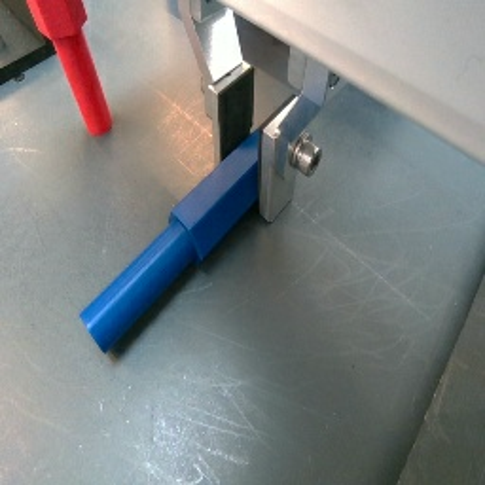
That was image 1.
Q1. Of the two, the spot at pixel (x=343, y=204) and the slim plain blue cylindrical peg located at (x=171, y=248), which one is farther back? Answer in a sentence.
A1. I think the spot at pixel (x=343, y=204).

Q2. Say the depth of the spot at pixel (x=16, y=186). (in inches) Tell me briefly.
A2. 6.2 inches, roughly.

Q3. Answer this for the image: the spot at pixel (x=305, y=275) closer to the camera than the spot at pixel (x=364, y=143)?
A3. yes

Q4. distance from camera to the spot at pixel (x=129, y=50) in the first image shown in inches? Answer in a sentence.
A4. The depth is 8.4 inches.

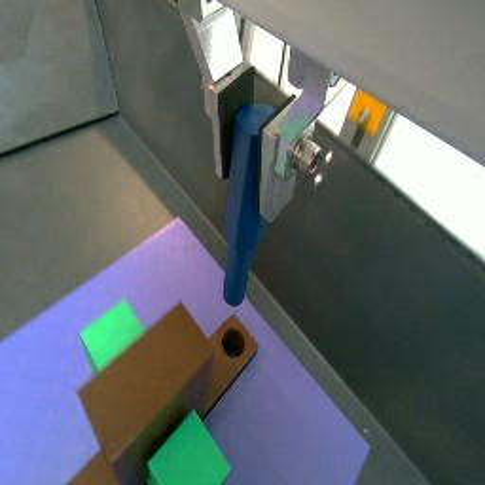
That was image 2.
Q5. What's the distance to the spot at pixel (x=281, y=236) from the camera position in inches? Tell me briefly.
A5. Roughly 12.8 inches from the viewpoint.

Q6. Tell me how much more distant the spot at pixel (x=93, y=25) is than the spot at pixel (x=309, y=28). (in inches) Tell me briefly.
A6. Roughly 14.9 inches.

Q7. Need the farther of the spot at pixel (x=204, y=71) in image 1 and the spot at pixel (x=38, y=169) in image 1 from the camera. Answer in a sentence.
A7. The spot at pixel (x=38, y=169) in image 1 is further away.

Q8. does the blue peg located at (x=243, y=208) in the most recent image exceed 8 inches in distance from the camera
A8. no

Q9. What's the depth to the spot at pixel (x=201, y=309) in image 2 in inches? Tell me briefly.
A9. Around 10.2 inches.

